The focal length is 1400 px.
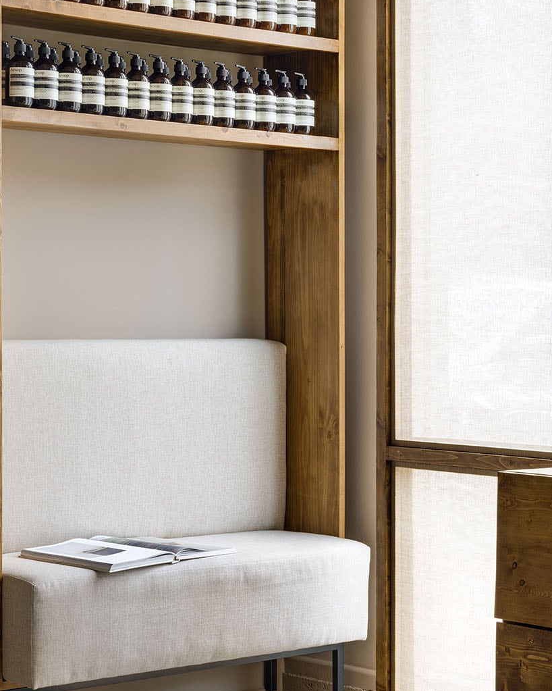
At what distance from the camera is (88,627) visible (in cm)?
361

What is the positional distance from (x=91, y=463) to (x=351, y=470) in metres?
0.95

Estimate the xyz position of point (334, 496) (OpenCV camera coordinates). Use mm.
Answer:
(182, 472, 4390)

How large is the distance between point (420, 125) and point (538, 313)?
687 millimetres

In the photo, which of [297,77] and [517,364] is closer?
[517,364]

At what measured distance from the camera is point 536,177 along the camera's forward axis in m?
3.65

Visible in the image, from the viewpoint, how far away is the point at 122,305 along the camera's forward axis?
4.31 meters

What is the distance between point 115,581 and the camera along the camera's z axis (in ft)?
12.0

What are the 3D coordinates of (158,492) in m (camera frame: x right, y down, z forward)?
(-0.35, 0.44, 4.19)

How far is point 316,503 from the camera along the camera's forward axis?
175 inches

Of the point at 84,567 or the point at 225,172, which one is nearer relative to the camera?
the point at 84,567

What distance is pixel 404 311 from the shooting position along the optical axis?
3.98m

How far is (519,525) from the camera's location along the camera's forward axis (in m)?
2.95

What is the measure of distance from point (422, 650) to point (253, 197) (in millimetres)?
1598

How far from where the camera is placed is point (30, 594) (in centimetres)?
351

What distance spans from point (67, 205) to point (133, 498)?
894 mm

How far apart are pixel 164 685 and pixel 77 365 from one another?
1098mm

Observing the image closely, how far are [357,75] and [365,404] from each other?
1.07 m

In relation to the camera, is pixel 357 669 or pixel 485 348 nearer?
pixel 485 348

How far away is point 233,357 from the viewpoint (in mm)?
4382

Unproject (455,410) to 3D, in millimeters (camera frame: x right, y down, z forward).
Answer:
(494, 178, 3851)
